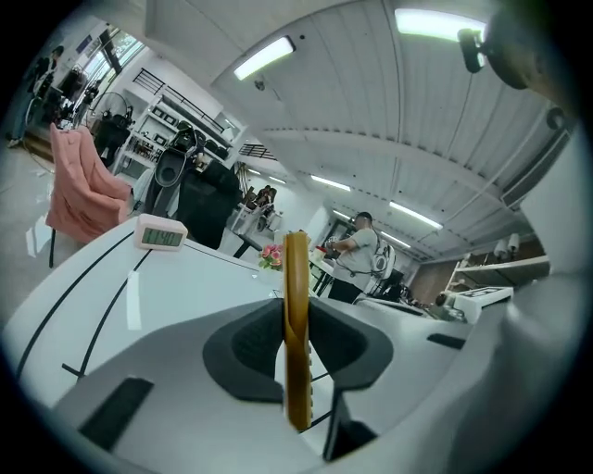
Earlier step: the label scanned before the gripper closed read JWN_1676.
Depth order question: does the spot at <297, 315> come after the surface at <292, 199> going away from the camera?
No.
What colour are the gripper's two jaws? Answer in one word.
Black
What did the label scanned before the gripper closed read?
The scanned label read JWN_1676.
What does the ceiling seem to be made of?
The ceiling seems to be made of corrugated metal panels.
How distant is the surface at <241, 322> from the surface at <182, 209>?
1.01m.
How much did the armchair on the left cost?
I can't tell the armchair's price from the photo.
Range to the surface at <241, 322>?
0.07m.
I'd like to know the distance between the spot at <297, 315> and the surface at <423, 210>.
4.11m.
